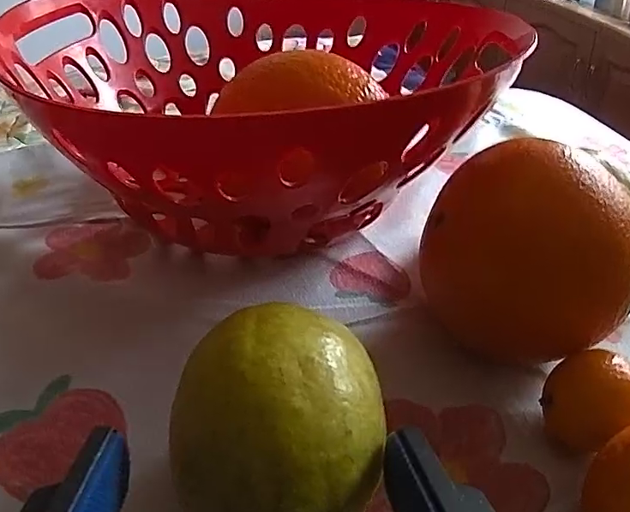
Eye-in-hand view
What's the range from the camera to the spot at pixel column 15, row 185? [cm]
around 27.1 cm

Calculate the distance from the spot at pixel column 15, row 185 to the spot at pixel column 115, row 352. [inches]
around 6.2 in

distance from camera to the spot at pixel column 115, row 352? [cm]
around 18.0 cm

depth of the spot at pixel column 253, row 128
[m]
around 0.138 m

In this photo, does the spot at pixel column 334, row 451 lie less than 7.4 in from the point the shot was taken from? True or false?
true

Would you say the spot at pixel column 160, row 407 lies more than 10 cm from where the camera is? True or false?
true

